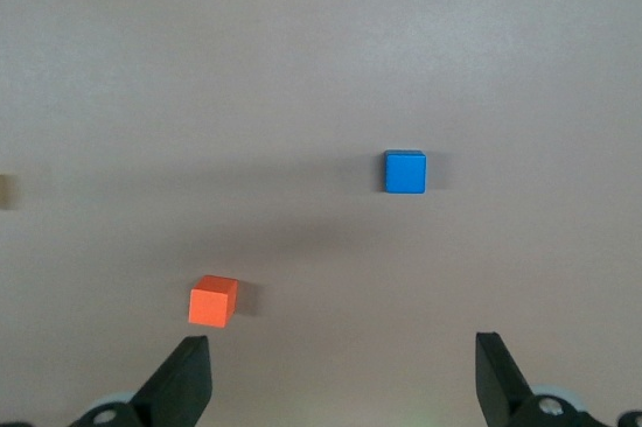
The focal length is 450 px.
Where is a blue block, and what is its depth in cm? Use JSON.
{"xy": [405, 166], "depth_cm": 56.6}
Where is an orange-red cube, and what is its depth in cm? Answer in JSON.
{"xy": [215, 292], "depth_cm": 60.3}
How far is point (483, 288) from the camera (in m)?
0.648
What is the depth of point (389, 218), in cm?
62.9
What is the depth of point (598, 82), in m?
0.595
